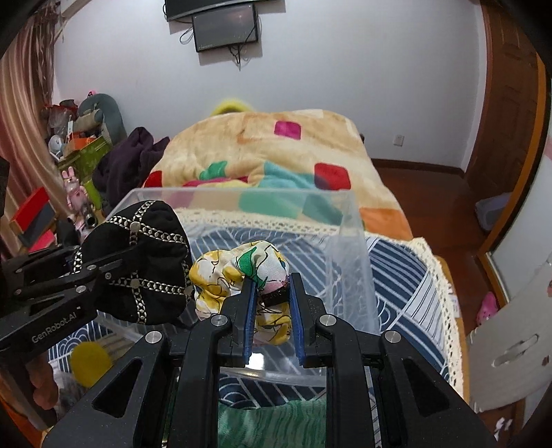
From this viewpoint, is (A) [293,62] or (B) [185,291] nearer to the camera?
(B) [185,291]

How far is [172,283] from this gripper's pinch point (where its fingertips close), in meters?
0.079

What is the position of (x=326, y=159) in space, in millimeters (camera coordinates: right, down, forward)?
(149, -184, 526)

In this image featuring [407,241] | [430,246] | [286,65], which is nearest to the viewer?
[407,241]

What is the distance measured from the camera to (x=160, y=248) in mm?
147

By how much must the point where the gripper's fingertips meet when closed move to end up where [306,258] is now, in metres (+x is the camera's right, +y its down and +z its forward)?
(0.039, -0.005, 0.098)

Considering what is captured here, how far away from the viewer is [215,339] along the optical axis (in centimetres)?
6.9

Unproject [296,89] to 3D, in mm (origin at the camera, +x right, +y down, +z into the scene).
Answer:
(176, -919, 1174)

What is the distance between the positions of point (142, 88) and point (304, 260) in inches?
66.39

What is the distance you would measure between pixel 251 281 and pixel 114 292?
0.328ft

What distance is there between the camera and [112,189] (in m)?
0.597

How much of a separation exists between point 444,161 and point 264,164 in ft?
6.418

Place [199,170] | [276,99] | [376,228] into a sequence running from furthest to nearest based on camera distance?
[276,99] → [199,170] → [376,228]

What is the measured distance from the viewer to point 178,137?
27.42 inches

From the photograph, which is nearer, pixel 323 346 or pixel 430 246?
pixel 323 346

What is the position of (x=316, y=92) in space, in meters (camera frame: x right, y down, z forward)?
(0.308, -0.904, 1.182)

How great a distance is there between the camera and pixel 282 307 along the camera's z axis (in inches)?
4.67

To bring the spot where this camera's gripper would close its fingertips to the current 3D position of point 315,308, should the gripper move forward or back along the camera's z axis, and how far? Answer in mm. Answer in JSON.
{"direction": "back", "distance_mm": 41}

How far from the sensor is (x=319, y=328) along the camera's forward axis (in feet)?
0.244

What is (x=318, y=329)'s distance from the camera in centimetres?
7.5

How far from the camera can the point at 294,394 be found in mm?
128

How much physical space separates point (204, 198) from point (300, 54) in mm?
1305

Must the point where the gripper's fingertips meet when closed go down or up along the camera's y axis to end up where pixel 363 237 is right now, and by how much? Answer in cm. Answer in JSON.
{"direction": "up", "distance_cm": 3.1}

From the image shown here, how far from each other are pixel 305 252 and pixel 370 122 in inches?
59.09

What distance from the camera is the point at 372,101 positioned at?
3.850 ft

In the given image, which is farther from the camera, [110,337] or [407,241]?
[407,241]

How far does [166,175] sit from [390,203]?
0.596 meters
